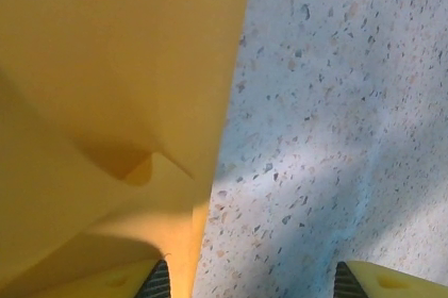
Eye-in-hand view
- To center the gripper on the orange-yellow paper @ (76, 1), go left or right? Reply in plain English.
- Aligning the TCP with the orange-yellow paper @ (76, 1) requires a shift to the left.
- depth of the orange-yellow paper @ (76, 1)
Round it. Reply in plain English.
- The orange-yellow paper @ (76, 1) appears at a camera distance of 0.06 m.
